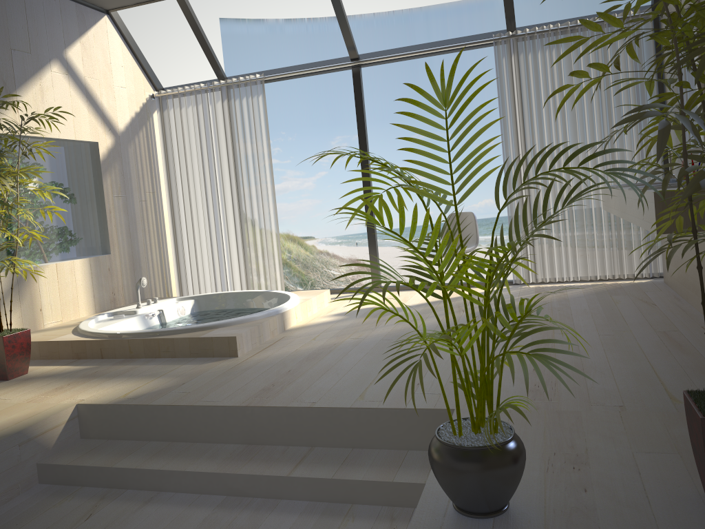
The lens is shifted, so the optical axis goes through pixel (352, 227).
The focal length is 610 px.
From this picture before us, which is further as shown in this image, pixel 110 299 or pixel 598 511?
pixel 110 299

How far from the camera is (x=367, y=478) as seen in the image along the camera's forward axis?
2.25m

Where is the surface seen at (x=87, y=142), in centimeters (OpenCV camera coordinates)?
(-225, -72, 518)

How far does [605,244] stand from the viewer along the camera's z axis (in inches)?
194

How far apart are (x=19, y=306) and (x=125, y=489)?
2.33 meters

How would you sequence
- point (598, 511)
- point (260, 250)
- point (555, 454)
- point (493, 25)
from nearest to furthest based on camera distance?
point (598, 511)
point (555, 454)
point (260, 250)
point (493, 25)

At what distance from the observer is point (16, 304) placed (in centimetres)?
431

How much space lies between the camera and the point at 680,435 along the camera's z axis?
6.46ft

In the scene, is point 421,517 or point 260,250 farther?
point 260,250

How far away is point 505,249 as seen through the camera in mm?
1343

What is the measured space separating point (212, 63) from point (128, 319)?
2.56 metres

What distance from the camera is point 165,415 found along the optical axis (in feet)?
9.19

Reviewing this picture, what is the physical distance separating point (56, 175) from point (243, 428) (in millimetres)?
3110

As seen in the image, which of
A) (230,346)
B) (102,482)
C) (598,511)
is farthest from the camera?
(230,346)

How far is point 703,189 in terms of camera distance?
95.7 inches

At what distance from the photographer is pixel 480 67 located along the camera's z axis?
15115mm

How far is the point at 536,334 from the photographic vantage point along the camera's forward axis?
3.46 metres

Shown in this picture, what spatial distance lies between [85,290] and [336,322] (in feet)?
7.03

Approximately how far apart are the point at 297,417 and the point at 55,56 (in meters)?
3.77

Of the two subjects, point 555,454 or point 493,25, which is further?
point 493,25

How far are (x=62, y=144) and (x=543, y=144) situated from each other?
388cm

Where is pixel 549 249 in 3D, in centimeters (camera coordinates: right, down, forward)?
(162, 18, 503)

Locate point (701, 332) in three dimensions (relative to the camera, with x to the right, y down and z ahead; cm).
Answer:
(182, 54, 318)
